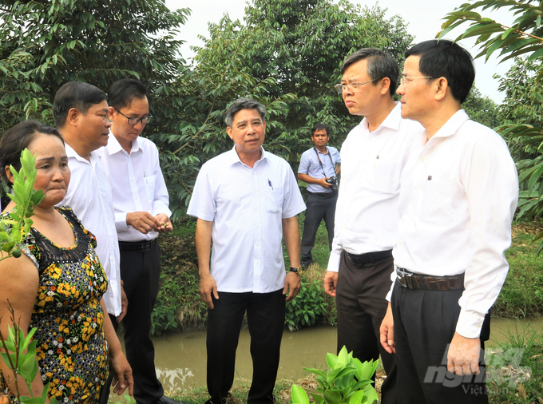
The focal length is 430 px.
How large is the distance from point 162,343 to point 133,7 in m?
4.58

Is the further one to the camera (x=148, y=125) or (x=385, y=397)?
(x=148, y=125)

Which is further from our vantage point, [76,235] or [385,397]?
[385,397]

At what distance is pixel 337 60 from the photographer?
12336mm

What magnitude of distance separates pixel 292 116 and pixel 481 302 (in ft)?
38.1

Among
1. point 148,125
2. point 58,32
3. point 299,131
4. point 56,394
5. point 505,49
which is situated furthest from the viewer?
point 299,131

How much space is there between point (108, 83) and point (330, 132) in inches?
269

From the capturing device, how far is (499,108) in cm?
1127

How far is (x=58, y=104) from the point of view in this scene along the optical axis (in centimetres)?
237

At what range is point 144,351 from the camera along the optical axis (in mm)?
3039

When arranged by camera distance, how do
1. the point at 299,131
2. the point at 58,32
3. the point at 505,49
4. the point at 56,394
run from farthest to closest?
the point at 299,131
the point at 58,32
the point at 505,49
the point at 56,394

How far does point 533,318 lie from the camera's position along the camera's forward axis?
6.04m

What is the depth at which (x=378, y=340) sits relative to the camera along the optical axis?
2477 mm

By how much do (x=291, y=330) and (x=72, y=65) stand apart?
456cm

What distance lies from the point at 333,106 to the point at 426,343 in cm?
1112

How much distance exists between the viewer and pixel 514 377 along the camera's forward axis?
3.15 meters

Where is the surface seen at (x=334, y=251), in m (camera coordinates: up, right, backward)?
(-0.31, 0.40, -2.72)

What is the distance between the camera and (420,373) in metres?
1.75

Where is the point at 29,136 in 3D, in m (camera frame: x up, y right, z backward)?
(0.24, -0.89, -1.59)

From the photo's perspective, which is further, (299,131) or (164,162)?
(299,131)

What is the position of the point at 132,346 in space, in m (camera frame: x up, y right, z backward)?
(-1.00, -0.96, -3.01)

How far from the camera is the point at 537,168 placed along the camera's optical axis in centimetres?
228

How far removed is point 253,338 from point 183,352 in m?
2.51
